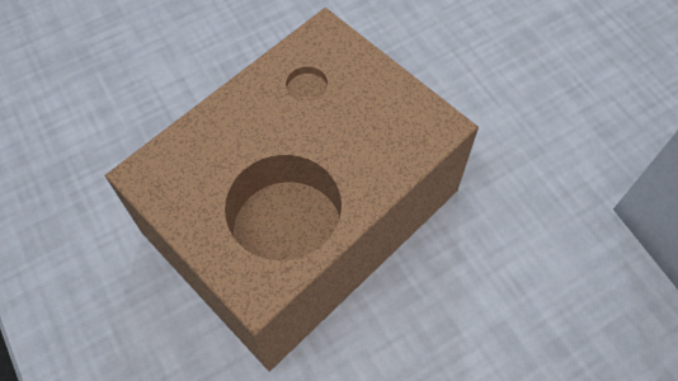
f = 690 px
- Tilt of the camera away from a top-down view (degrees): 26
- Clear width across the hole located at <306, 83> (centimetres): 1.5
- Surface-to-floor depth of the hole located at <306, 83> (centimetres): 0.4
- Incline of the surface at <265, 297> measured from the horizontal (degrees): 0
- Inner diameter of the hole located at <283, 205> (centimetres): 3.8
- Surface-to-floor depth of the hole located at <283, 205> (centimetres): 2.0
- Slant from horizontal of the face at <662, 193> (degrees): 90
